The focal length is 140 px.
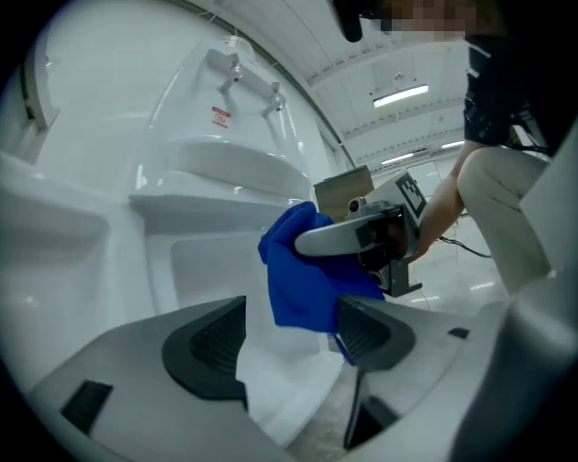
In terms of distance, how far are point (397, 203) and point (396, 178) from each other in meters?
0.03

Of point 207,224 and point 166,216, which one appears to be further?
point 207,224

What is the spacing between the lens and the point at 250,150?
12.6cm

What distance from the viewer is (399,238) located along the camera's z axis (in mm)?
131

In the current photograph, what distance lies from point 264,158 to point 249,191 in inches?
1.60

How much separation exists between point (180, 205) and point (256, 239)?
122mm

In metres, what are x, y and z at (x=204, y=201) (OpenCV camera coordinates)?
(-0.078, -0.027, 0.114)

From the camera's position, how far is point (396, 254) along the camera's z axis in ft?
0.43

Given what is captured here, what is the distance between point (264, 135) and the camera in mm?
254

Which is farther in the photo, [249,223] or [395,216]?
[249,223]

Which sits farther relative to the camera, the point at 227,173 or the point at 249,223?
the point at 249,223

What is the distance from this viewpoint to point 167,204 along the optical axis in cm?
9.5

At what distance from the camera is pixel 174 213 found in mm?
107

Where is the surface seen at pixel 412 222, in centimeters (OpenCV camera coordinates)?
(14.0, -1.0, 12.6)

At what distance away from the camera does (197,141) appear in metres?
0.10

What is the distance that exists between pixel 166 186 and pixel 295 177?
6.12 inches

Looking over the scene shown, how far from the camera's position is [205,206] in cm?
12.1

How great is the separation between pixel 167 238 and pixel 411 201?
0.882 feet

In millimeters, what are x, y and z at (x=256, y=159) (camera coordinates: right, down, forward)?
(-35, -76, 135)

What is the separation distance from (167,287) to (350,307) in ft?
0.51

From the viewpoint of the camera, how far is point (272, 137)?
0.27 meters
